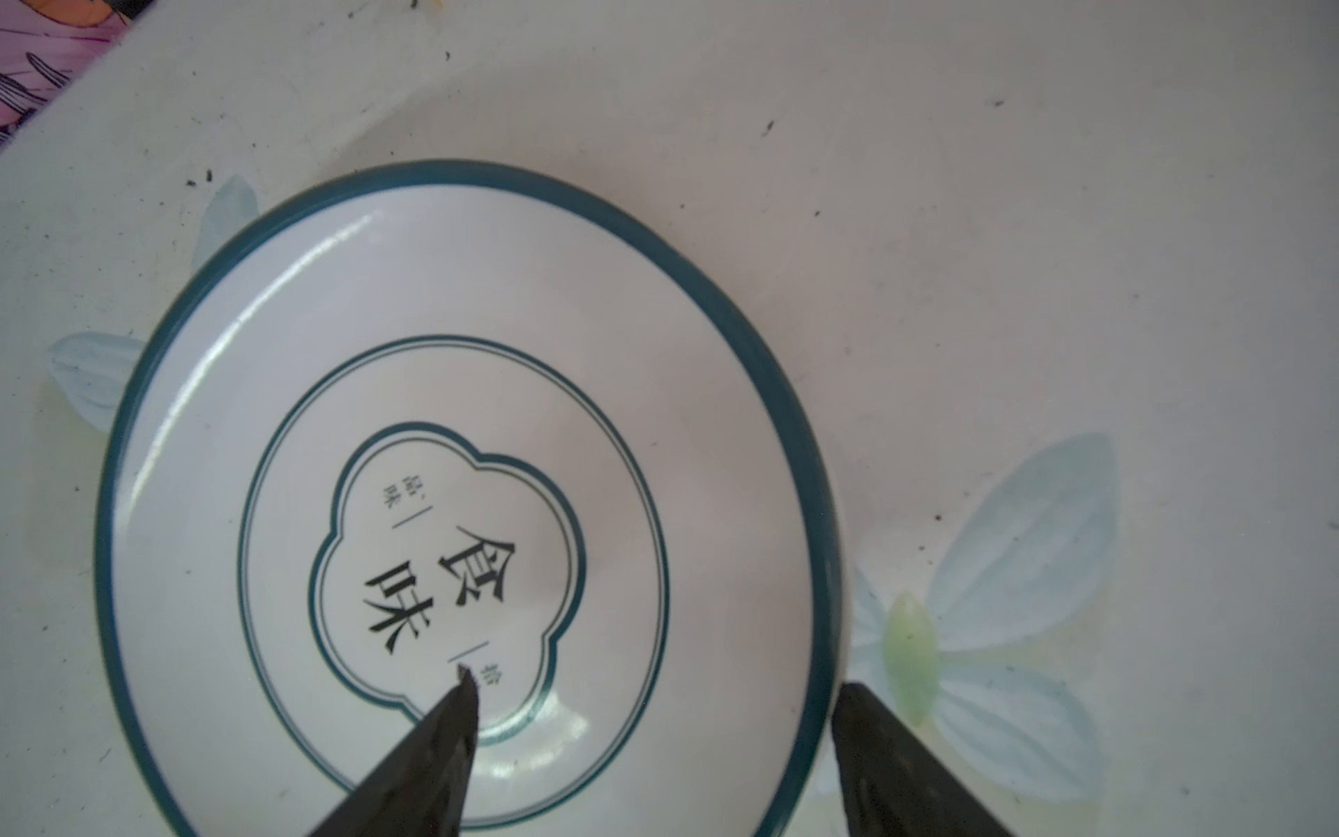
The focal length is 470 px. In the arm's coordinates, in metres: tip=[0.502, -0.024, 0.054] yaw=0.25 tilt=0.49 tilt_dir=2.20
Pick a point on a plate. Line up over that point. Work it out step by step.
Plate: at (462, 440)
Going straight down, the gripper lands at: (665, 669)
Error right in the image ≈ -0.051 m
Error up in the image ≈ 0.050 m
Image right, in the arm's axes = (cos(yaw), sin(yaw)) = (cos(0.25), sin(0.25)) = (0.969, 0.247)
Image up, in the arm's axes = (-sin(yaw), cos(yaw)) = (-0.247, 0.969)
Move = error right × image right + error up × image up = -0.051 × (0.969, 0.247) + 0.050 × (-0.247, 0.969) = (-0.062, 0.036) m
Goal = tip + move = (0.502, -0.024) + (-0.062, 0.036) = (0.440, 0.012) m
Length of the move = √((-0.062)² + 0.036²) = 0.072 m
Lined up before the move (within 0.02 m)? 0.072 ≥ 0.02, so no
